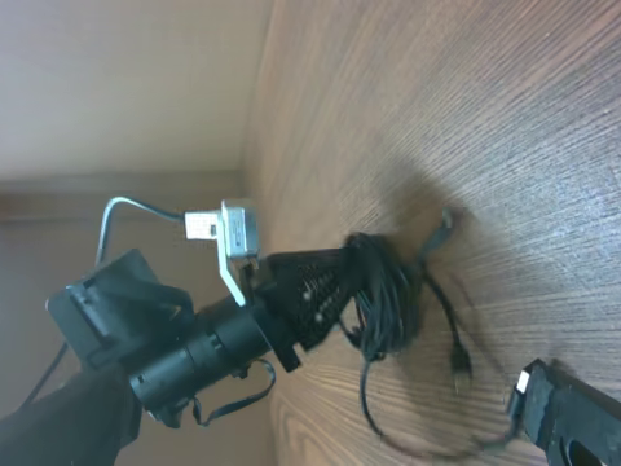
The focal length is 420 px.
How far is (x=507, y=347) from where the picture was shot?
0.204 metres

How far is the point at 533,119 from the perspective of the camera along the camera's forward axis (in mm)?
176

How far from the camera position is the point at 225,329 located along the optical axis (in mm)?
308

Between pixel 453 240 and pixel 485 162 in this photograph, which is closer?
pixel 485 162

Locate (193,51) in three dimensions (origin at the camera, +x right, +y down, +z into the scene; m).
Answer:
(-0.188, -0.294, 0.686)

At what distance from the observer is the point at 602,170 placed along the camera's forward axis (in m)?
0.148

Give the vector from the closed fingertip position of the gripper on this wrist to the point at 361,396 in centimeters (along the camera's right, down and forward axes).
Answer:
(4.5, 12.5, 31.1)

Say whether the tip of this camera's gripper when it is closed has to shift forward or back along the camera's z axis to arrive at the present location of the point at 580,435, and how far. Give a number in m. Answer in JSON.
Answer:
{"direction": "back", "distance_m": 0.020}

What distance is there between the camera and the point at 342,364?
1.492 feet

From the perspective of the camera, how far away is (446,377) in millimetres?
260

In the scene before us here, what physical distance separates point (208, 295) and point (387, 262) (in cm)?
79.2

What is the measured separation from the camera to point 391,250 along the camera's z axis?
31.7cm

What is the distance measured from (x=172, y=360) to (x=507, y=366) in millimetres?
223

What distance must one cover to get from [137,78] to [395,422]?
67.8 cm

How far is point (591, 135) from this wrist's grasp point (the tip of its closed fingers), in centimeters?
13.5

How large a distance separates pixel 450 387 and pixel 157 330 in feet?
0.681

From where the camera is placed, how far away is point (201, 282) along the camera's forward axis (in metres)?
1.034

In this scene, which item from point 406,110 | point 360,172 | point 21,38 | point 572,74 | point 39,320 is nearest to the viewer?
point 572,74

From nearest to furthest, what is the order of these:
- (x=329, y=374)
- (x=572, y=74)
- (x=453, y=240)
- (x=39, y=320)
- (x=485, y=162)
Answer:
(x=572, y=74) < (x=485, y=162) < (x=453, y=240) < (x=329, y=374) < (x=39, y=320)

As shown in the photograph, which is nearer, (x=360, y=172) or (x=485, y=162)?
(x=485, y=162)

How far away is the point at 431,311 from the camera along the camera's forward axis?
27.0 centimetres

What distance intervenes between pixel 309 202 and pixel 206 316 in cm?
23.3

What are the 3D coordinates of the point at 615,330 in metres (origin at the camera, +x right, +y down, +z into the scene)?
(0.113, 0.036, 0.148)

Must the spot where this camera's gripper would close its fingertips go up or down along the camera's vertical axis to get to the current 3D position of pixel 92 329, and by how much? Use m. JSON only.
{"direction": "down", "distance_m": 0.033}

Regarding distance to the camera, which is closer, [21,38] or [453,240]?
[453,240]

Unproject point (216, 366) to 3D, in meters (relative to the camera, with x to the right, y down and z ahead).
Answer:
(-0.068, 0.098, 0.310)

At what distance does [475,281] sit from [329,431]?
37.8 centimetres
